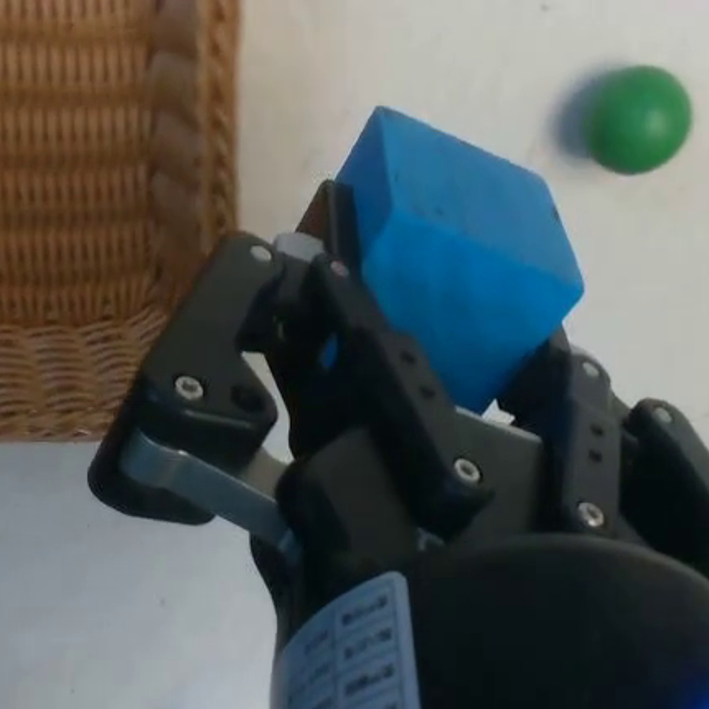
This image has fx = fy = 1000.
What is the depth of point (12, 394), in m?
0.45
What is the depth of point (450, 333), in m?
0.21
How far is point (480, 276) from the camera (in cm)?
20.0
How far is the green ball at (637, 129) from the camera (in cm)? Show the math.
Physical span ≈ 4.2 cm
Opposite edges: (637, 66), (637, 173)
Span in the image = 173 - 66 = 107 px
Distance = focal length × physical span / span in the image = 1000 × 4.2 / 107 = 39.3 cm
